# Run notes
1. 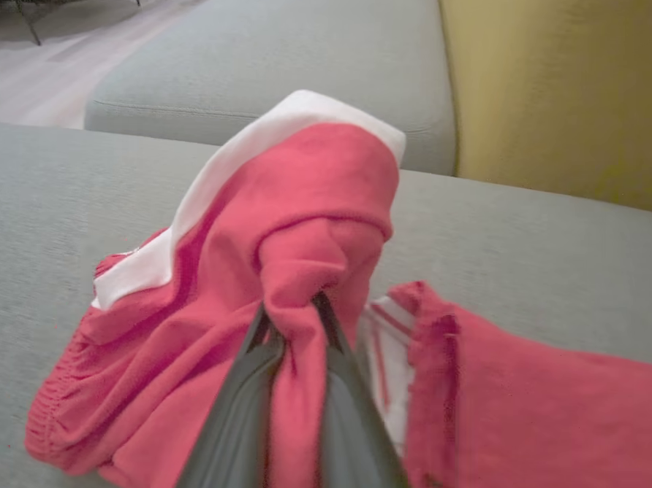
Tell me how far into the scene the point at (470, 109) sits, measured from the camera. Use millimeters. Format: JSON {"value_mm": 478}
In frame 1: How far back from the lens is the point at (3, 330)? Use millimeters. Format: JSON {"value_mm": 184}
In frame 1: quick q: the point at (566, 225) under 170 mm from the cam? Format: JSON {"value": false}
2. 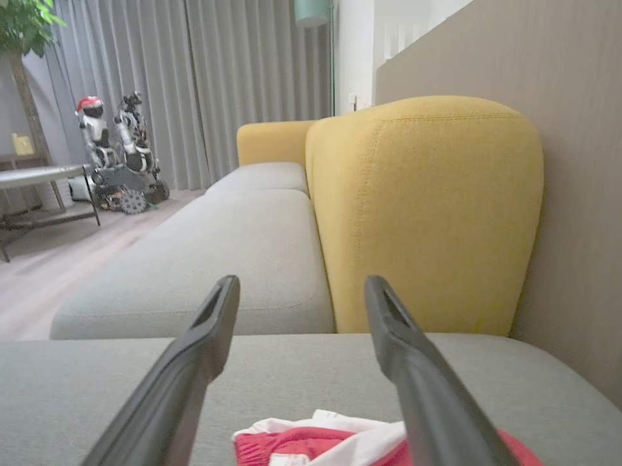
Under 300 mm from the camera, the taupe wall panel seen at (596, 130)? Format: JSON {"value": false}
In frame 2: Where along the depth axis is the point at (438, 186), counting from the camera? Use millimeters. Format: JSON {"value_mm": 458}
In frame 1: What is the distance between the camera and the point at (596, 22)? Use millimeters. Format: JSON {"value_mm": 326}
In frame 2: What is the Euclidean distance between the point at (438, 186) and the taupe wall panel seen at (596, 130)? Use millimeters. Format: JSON {"value_mm": 194}
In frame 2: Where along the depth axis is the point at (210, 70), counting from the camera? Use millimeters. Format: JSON {"value_mm": 3276}
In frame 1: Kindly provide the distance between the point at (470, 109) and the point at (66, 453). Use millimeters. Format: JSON {"value_mm": 515}
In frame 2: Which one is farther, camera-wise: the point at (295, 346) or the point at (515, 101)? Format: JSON {"value": "point at (515, 101)"}
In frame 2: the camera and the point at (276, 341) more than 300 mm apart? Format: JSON {"value": true}
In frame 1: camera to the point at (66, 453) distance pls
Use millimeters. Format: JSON {"value_mm": 126}
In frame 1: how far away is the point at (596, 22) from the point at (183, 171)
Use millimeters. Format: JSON {"value_mm": 370}
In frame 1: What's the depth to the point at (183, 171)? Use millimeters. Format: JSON {"value_mm": 303}
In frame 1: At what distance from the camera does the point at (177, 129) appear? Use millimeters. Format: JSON {"value_mm": 499}
